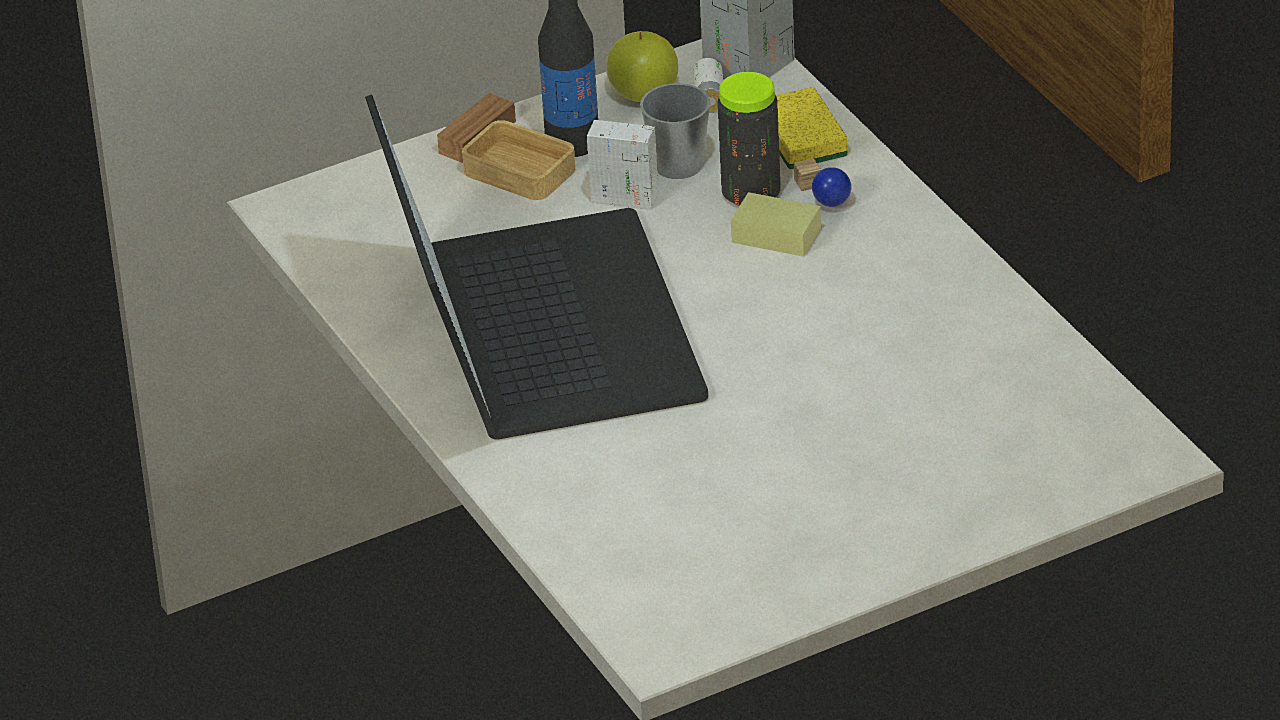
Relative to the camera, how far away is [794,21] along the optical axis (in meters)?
7.144

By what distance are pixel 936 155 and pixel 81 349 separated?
121.8cm

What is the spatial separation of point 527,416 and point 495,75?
99.7cm

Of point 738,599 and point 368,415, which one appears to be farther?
point 368,415

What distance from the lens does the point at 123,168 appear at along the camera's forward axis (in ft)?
18.893

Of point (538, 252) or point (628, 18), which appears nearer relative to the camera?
point (538, 252)

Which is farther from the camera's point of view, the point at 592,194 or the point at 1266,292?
the point at 1266,292

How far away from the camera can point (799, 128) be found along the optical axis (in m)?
5.400

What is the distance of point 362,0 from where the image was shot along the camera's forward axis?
228.22 inches

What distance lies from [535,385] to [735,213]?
337mm

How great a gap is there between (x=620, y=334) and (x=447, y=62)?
0.857 metres

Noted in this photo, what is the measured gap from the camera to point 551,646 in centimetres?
608.4

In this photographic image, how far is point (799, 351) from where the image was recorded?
512.9 centimetres

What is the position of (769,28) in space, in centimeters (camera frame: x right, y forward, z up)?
(14.4, 548.8, 36.8)

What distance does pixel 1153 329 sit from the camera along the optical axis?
6530 mm

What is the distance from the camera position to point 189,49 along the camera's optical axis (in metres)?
5.713

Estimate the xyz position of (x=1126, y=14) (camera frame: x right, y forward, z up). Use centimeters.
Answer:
(65.6, 665.5, 46.6)

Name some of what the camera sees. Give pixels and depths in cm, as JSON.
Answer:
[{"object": "tray", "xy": [518, 160], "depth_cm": 541.8}, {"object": "box", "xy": [622, 164], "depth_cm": 531.0}]
